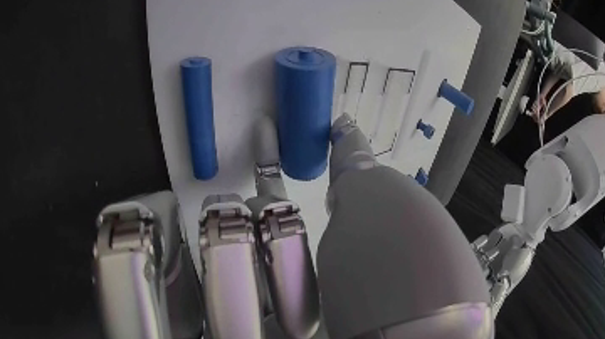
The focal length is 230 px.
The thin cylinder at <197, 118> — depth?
Its depth is about 9.4 cm.
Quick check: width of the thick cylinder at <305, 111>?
Around 3.1 cm across.
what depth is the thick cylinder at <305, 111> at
Somewhere near 11.6 cm.
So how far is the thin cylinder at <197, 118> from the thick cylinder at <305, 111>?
Roughly 5.4 cm.
